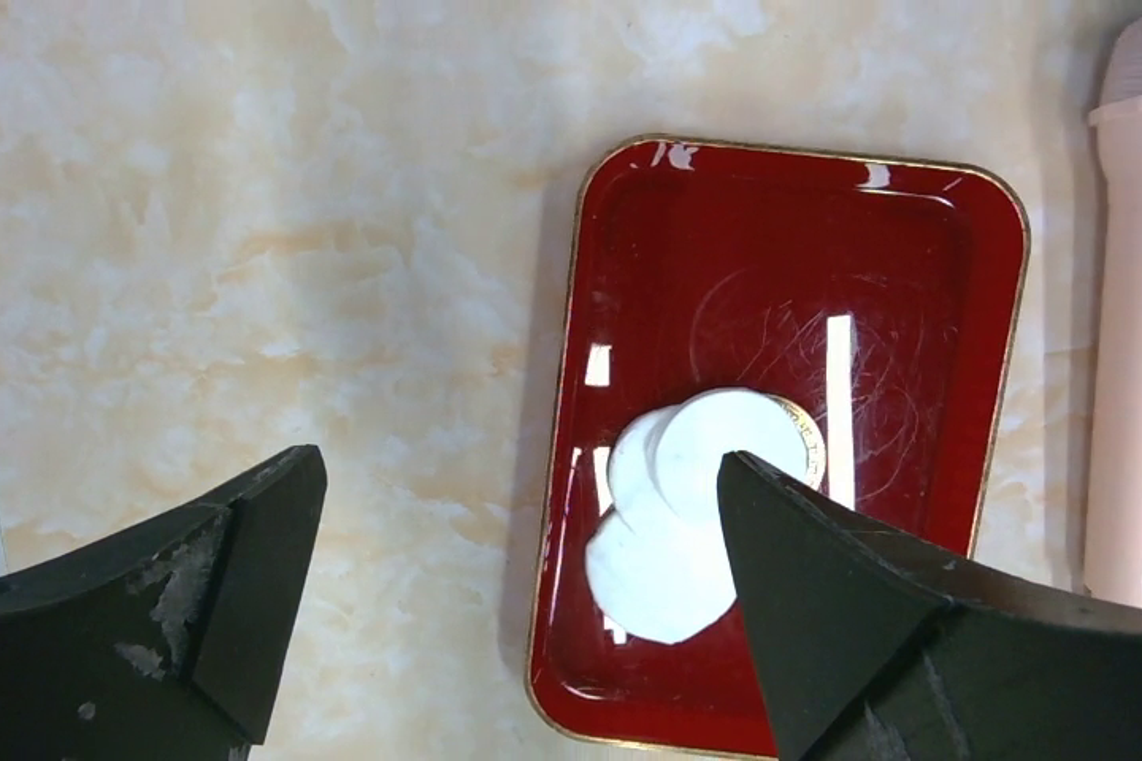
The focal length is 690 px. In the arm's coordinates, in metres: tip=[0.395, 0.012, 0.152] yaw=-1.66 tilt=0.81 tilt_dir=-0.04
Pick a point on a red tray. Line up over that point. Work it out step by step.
Red tray: at (743, 241)
Spot straight below the gripper: (530, 408)
Gap right in the image ~ 0.083 m
Gap up in the image ~ 0.068 m
Image right, in the arm's axes = (cos(yaw), sin(yaw)) = (cos(-1.66), sin(-1.66)) = (-0.089, -0.996)
Image up, in the arm's axes = (-sin(yaw), cos(yaw)) = (0.996, -0.089)
Move = gap right * image right + gap up * image up = 0.083 * (-0.089, -0.996) + 0.068 * (0.996, -0.089) = (0.060, -0.089) m
New position = tip + move = (0.395, 0.012) + (0.060, -0.089) = (0.455, -0.077) m
Distance to move = sqrt(0.060**2 + (-0.089)**2) = 0.107 m
Already lined up (within 0.02 m)? 0.107 >= 0.02, so no
